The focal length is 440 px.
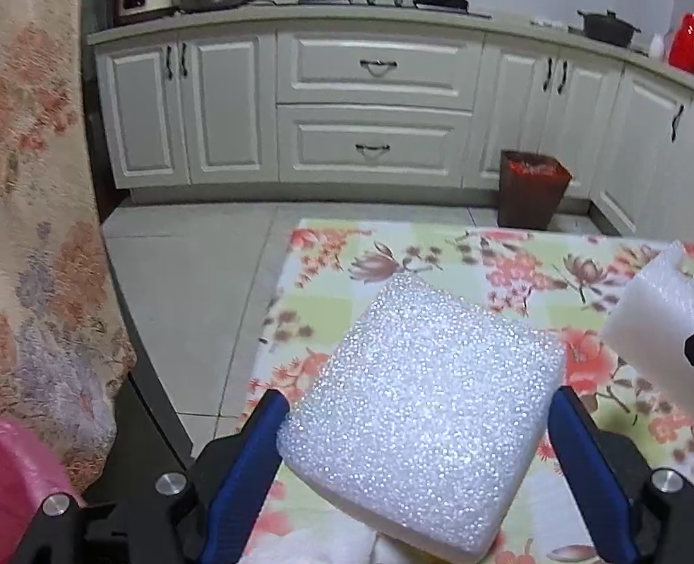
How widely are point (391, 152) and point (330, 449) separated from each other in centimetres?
159.5

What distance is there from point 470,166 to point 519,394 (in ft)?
5.389

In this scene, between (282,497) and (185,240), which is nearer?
(282,497)

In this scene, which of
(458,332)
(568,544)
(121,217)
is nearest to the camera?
(458,332)

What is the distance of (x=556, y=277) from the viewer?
1.298 ft

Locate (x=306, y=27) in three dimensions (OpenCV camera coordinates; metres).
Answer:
(-0.173, -0.876, 1.326)

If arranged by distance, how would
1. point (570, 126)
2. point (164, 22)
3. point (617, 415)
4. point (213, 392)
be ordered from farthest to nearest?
point (570, 126) → point (164, 22) → point (213, 392) → point (617, 415)

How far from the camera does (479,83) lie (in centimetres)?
141.4

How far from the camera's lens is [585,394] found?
28.0cm

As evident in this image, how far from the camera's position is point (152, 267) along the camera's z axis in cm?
142.8

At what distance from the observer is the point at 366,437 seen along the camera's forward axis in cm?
10.6

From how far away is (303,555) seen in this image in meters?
0.176

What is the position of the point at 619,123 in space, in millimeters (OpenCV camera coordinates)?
(1041, -635, 1380)

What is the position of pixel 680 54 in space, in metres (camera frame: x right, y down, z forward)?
(1.139, -0.836, 1.049)

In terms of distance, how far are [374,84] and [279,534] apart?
149.6 centimetres

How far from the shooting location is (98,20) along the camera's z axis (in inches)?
59.09

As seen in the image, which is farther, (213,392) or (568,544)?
(213,392)

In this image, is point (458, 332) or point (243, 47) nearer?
point (458, 332)

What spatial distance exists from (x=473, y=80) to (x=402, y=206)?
0.585 meters

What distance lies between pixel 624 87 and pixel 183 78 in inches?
66.37

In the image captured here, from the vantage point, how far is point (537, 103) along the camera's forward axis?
1.435m

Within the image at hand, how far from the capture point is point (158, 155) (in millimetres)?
1619

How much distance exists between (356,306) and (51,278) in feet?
1.083
